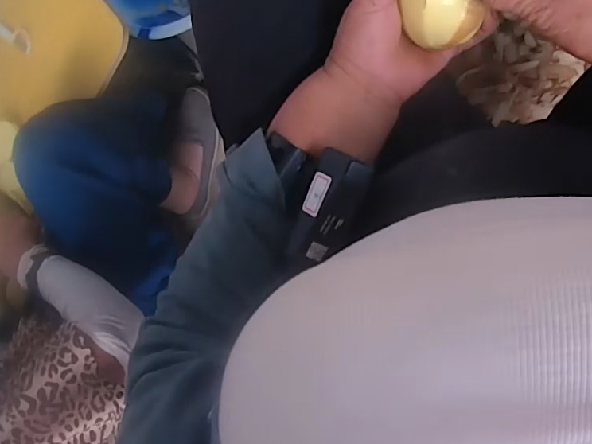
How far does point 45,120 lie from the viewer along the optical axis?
2.085 ft

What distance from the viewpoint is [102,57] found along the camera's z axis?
606mm

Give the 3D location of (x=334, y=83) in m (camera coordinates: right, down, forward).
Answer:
(0.021, -0.089, 0.308)

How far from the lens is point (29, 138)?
2.073 feet

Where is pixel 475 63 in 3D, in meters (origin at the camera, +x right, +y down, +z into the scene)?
(0.230, -0.221, 0.609)

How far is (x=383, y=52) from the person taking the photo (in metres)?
0.299

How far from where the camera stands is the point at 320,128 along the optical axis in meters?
0.305

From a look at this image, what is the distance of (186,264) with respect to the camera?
0.323m

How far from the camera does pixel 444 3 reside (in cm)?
28.0

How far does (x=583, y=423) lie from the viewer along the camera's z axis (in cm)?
11.6

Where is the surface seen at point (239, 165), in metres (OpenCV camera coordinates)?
(-0.037, -0.036, 0.309)

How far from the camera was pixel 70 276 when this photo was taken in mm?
545
